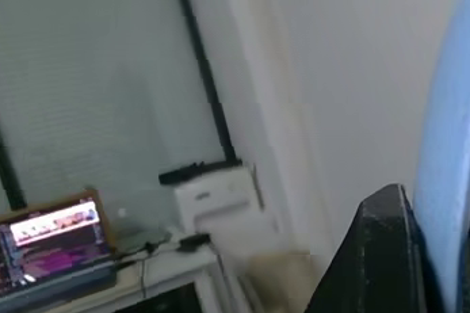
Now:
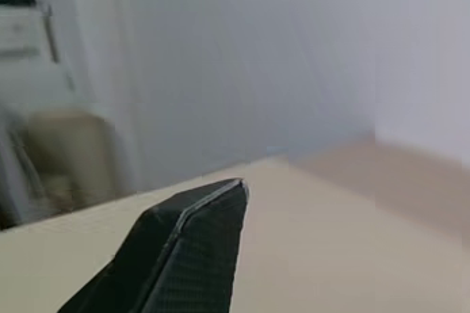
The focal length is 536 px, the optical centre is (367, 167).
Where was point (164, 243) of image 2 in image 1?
on the gripper
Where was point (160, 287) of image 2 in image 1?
on the gripper
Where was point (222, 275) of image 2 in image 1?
on the gripper
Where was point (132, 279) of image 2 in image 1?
on the gripper
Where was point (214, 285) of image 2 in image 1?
on the gripper
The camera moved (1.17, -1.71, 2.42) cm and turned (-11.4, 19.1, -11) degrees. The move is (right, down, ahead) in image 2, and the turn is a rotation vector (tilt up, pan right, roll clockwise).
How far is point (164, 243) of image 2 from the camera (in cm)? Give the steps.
Match in image 1: it moves with the camera, so can't triangulate
Depth by eye ~ 6.9 cm
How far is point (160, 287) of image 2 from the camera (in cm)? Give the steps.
Match in image 1: it moves with the camera, so can't triangulate
Depth by eye ~ 6.4 cm
